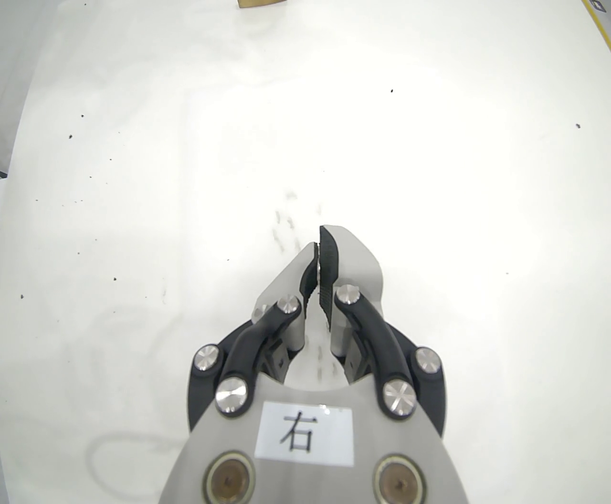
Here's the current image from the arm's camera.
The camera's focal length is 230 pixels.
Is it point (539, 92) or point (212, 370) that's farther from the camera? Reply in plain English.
I'd go with point (539, 92).
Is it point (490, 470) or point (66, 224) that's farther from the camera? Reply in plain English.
I'd go with point (66, 224).
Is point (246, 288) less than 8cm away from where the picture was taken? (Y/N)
N.
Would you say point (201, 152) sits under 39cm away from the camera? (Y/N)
Y.
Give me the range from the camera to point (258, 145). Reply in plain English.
16.4cm or so.
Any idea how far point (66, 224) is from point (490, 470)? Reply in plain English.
My estimate is 34.3cm.
